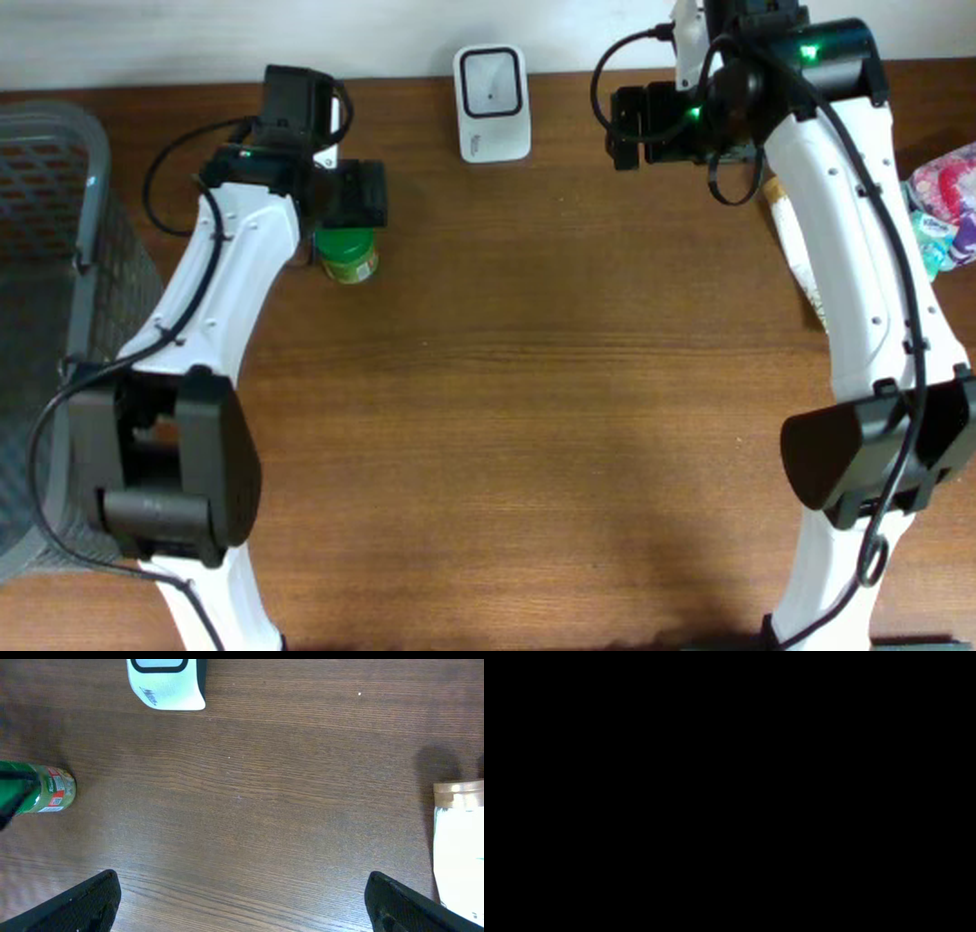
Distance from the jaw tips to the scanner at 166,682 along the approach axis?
~0.255 m
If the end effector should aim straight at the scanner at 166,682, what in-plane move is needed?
left 0.091 m, up 0.072 m
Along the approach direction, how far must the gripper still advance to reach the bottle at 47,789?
~0.228 m
